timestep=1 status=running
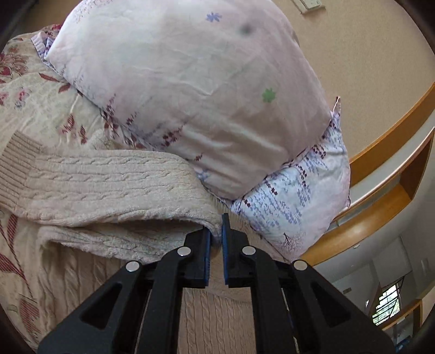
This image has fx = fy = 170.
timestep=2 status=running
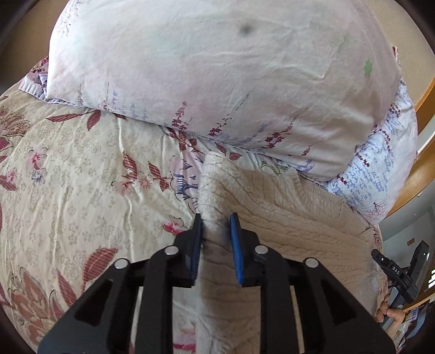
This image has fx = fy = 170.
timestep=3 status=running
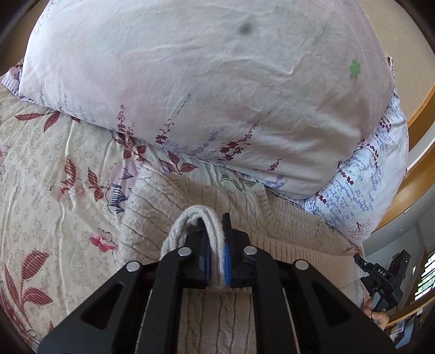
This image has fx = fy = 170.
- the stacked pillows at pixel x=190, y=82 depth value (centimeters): 9.5
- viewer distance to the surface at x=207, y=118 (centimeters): 12.0
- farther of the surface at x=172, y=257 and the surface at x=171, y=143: surface at x=171, y=143
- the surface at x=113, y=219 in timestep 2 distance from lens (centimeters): 10.3
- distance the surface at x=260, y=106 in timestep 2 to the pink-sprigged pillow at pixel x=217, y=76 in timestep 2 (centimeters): 4.5
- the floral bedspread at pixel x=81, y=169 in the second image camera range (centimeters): 10.7
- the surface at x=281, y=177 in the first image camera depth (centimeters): 37.1
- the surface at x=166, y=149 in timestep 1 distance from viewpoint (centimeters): 25.2
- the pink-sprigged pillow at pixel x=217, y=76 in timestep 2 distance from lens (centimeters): 11.0
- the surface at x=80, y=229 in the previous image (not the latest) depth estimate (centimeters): 8.7
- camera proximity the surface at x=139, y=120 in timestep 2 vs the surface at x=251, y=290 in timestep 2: surface at x=251, y=290 in timestep 2
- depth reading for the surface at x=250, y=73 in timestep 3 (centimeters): 9.4
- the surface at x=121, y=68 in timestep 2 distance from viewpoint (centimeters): 9.8
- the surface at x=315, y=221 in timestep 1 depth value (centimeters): 43.2
